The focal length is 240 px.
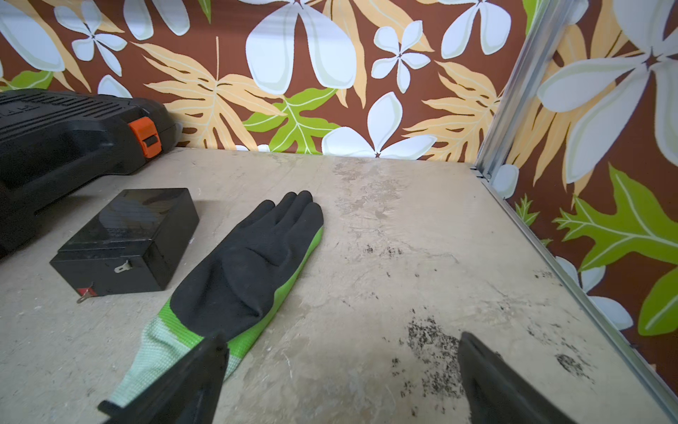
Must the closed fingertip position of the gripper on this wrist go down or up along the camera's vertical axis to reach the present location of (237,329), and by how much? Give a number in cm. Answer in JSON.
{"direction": "down", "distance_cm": 3.0}

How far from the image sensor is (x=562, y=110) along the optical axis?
0.353 m

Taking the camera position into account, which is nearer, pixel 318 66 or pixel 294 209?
pixel 294 209

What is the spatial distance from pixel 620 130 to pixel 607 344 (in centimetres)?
23.1

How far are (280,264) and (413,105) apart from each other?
0.369m

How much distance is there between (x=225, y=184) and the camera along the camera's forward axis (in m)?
0.364

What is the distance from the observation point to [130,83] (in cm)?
42.7

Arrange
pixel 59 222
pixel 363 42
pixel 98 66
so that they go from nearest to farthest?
pixel 59 222 < pixel 363 42 < pixel 98 66

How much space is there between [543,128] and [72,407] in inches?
23.96

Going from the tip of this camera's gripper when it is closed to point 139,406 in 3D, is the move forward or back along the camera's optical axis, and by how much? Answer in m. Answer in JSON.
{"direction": "back", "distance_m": 0.034}

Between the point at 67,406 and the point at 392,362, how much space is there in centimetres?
22.6

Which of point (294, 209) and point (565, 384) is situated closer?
point (565, 384)

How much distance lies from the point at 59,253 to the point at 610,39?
0.618 m

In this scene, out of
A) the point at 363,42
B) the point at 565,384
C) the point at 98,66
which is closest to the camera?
the point at 565,384

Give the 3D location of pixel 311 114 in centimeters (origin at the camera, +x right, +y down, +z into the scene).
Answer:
(-4.8, -17.1, 45.4)

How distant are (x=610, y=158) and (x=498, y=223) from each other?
0.138 metres

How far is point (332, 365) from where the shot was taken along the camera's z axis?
0.607ft

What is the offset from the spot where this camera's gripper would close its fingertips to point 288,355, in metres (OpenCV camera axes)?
(-0.039, 0.056, 0.093)

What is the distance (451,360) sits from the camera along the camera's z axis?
192mm

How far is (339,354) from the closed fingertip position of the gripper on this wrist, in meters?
0.111

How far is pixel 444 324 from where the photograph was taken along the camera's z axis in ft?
0.702

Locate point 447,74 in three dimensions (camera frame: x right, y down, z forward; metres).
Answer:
(0.192, -0.221, 0.414)

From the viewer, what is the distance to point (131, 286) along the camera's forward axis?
0.212 m

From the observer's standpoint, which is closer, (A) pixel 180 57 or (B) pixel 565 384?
(B) pixel 565 384

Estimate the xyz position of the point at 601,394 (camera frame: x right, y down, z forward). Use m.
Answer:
(0.198, 0.128, 0.178)

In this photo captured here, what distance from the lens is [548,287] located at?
0.821 feet

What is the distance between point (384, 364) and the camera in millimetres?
187
